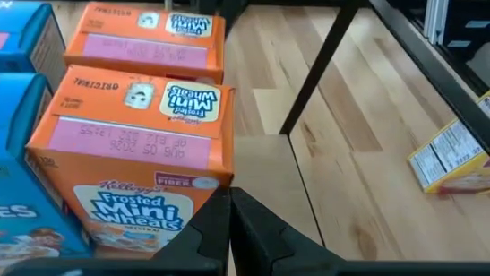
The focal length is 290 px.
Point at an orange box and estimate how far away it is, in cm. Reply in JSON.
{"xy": [146, 41], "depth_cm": 13.1}
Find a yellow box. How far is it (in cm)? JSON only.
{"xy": [449, 162], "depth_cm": 27.1}
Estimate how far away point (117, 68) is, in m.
0.124
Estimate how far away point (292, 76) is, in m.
0.388
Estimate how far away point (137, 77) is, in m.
0.117
